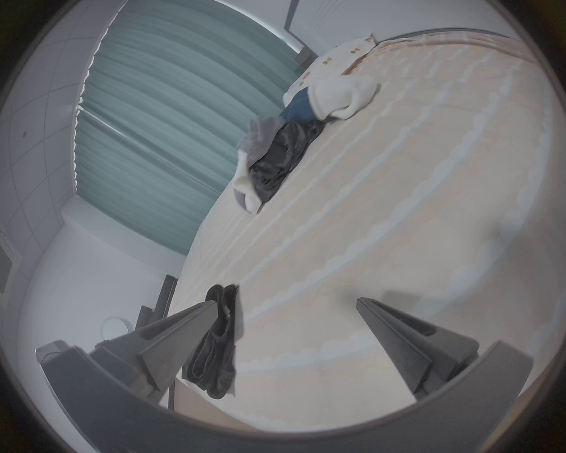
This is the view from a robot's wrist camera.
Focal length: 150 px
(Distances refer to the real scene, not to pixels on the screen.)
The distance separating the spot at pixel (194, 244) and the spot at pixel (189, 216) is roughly 99.1 centimeters.
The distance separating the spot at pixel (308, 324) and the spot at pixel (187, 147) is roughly 189.0 centimeters.
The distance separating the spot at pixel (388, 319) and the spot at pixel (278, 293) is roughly 15.3 centimeters.
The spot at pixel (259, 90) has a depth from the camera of 111.9 centimeters.
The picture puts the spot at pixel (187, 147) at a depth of 138.1 centimeters.
